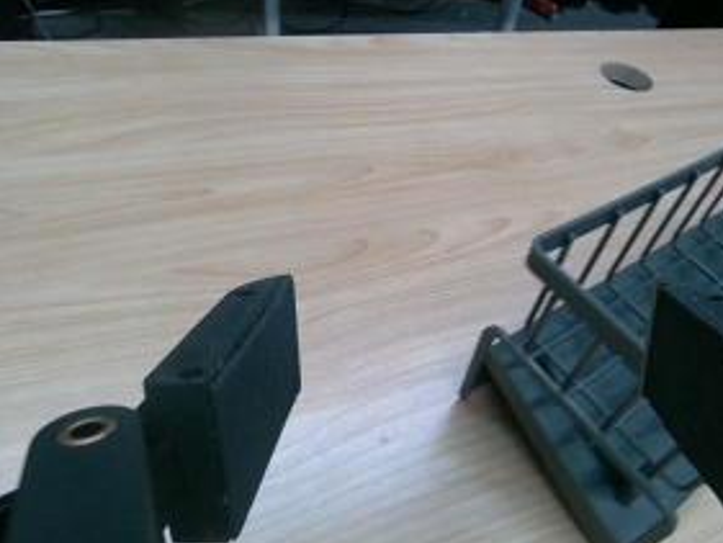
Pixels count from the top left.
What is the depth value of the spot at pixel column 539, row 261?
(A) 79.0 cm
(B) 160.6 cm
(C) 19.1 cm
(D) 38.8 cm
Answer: (C) 19.1 cm
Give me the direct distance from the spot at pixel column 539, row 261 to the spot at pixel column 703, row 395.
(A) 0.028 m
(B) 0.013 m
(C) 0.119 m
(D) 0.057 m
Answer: (C) 0.119 m
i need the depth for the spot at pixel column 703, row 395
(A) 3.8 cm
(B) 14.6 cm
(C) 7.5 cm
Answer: (C) 7.5 cm
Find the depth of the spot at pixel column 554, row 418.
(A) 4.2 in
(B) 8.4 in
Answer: (B) 8.4 in
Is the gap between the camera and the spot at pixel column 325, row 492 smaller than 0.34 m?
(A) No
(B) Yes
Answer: (B) Yes
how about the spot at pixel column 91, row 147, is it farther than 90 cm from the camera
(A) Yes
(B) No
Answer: (B) No
